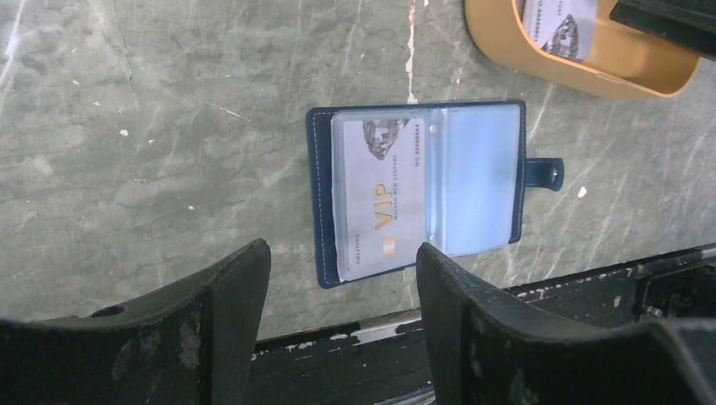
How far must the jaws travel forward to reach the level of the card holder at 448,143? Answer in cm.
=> 9.1 cm forward.
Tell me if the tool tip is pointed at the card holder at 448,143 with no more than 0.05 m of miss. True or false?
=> False
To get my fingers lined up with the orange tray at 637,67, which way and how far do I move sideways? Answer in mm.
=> Maybe 228 mm to the right.
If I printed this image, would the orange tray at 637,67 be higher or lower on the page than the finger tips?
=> The orange tray at 637,67 is higher in the image.
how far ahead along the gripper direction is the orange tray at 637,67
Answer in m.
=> 0.188 m from the fingertips.
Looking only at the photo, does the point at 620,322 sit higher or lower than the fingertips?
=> The point at 620,322 is lower in the photo.
